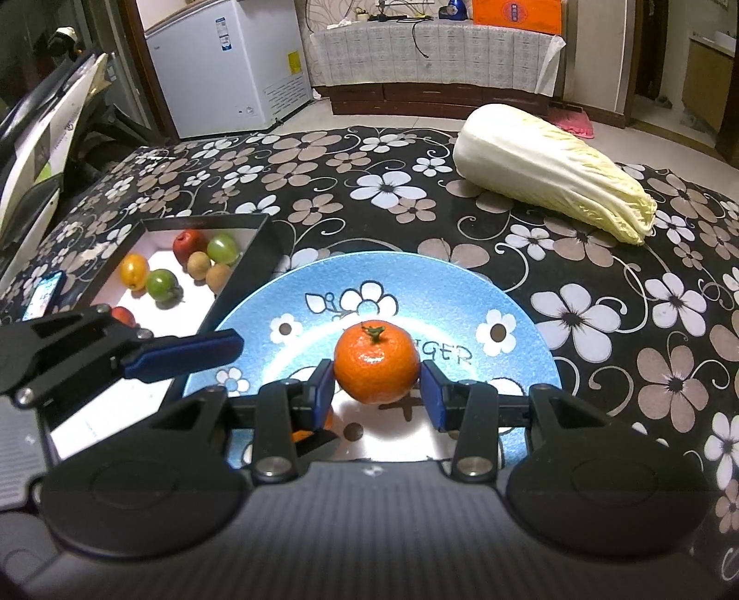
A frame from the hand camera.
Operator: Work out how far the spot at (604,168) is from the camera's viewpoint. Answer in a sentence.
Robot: Its depth is about 23.8 cm.
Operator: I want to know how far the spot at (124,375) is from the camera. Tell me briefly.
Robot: Approximately 10.9 cm.
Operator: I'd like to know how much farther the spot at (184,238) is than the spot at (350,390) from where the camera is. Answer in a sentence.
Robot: It's 14.4 cm farther away.
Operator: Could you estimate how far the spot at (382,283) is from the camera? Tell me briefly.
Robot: About 23.2 cm.
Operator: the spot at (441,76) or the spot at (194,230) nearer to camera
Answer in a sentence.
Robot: The spot at (194,230) is nearer.
